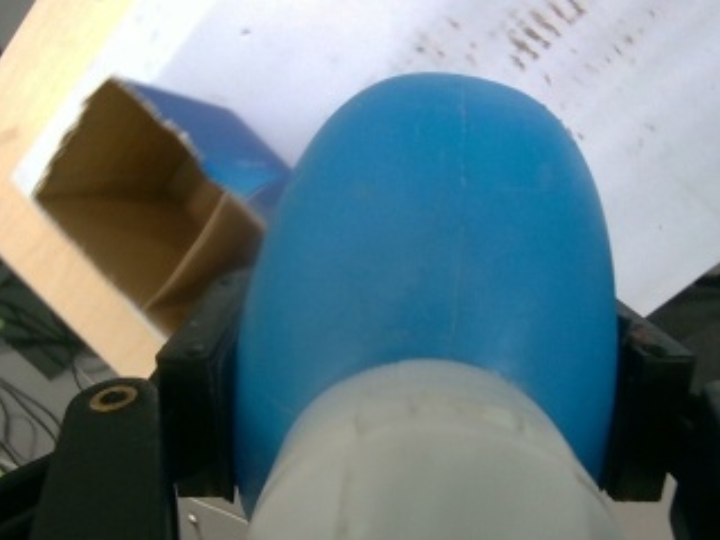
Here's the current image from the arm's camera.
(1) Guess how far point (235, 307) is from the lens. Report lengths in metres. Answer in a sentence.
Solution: From where the picture was taken, point (235, 307) is about 0.088 m away.
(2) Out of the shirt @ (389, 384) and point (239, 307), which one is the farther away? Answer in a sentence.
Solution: I can't tell, because I don't see any shirt.
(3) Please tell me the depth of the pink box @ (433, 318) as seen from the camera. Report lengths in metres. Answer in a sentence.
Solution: This image doesn't seem to have a pink box in it.
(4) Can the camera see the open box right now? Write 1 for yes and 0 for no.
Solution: 1
